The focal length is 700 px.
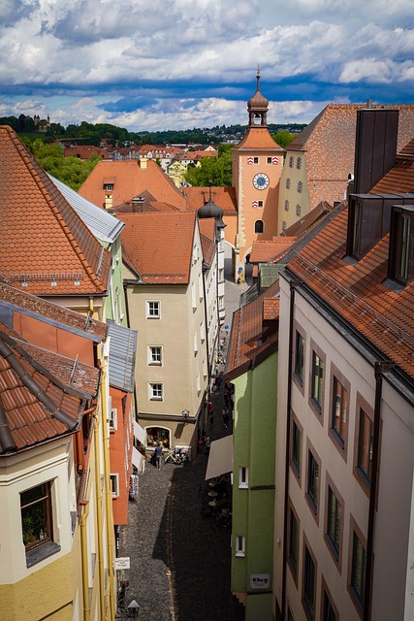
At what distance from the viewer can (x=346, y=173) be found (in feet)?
202

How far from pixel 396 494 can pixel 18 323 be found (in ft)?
24.8

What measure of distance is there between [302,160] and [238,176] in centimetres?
1276

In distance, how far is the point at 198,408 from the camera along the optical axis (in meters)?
34.8

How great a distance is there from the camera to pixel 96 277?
18.4 meters

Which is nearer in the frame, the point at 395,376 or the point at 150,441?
the point at 395,376

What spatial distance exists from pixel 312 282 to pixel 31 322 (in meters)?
5.95

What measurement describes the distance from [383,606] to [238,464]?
913 centimetres

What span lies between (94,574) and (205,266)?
27685mm

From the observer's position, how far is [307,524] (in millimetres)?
15648

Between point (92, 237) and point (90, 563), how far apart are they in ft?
38.3

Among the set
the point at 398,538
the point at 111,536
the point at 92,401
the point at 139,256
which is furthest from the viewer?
the point at 139,256

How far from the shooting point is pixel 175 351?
33031 millimetres

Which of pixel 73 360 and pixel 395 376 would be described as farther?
pixel 73 360

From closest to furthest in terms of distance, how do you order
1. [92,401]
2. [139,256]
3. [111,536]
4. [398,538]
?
[398,538] < [92,401] < [111,536] < [139,256]

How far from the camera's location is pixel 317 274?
1538 cm

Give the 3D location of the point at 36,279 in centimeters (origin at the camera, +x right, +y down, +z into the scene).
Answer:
(-441, -79, 1817)

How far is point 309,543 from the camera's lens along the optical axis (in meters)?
15.5

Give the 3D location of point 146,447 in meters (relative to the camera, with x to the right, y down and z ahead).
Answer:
(-2.92, 6.67, 34.16)

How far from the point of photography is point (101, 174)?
64938 millimetres

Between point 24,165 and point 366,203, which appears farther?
point 24,165

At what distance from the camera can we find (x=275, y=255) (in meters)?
29.4

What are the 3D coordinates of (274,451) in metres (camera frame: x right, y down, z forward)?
(1.85, 3.85, 19.17)
